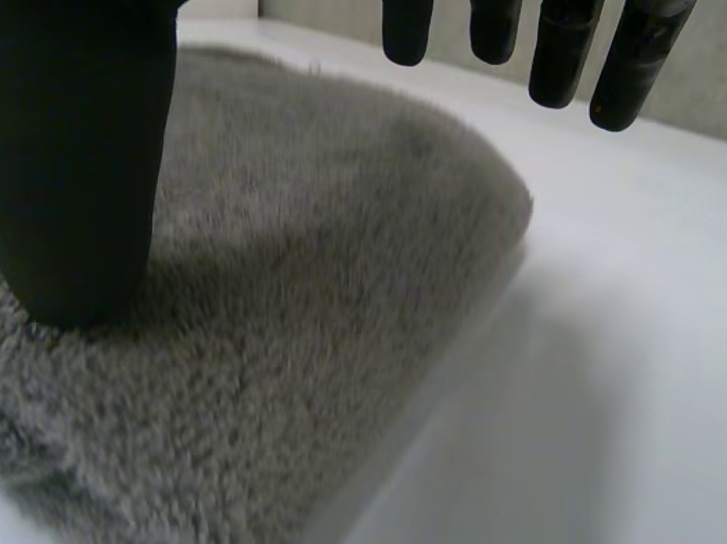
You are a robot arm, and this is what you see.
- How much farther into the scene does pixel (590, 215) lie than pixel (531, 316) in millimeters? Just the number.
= 98
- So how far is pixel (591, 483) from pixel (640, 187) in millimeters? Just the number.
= 293
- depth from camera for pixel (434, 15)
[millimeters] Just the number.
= 690
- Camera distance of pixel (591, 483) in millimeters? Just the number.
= 186
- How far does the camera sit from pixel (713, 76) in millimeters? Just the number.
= 520
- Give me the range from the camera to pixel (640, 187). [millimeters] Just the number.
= 408
